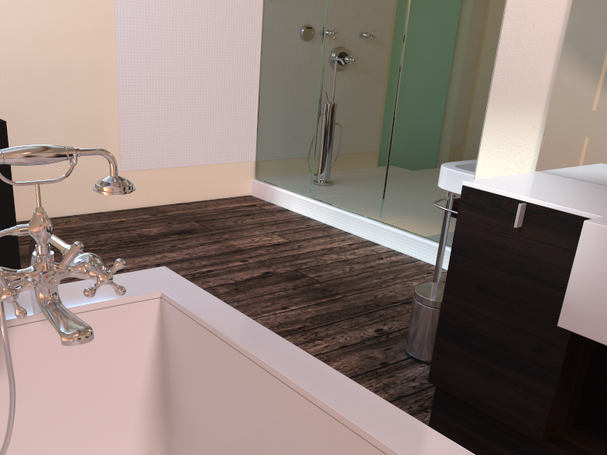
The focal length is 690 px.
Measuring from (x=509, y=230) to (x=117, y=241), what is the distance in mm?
2669

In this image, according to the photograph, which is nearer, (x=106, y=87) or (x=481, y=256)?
(x=481, y=256)

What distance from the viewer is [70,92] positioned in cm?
419

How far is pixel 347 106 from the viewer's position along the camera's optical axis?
4318 millimetres

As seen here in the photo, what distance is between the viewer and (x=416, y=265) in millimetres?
3862

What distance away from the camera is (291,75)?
4706mm

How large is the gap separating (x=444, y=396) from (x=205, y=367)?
3.28 ft

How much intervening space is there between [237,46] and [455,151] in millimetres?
1886

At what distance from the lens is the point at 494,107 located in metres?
2.25

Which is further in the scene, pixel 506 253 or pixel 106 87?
pixel 106 87

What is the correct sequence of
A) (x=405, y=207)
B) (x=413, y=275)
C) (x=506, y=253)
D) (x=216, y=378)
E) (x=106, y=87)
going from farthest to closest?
(x=106, y=87), (x=405, y=207), (x=413, y=275), (x=506, y=253), (x=216, y=378)

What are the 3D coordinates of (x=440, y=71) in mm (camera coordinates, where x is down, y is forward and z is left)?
(-826, 3719, -731)

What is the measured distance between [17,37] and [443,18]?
92.3 inches

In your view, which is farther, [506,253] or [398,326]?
[398,326]

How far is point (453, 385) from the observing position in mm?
2050

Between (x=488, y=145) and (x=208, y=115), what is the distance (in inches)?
114

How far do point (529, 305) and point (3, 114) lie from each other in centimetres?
329

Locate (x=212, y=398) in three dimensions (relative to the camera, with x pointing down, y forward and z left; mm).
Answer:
(351, 1389, 187)

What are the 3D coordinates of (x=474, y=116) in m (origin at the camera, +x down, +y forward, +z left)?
(-0.57, 3.58, -0.88)

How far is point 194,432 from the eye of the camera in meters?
1.46

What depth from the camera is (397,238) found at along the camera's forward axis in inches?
161

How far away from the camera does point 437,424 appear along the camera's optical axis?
2168 millimetres

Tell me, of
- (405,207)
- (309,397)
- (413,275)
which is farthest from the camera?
(405,207)
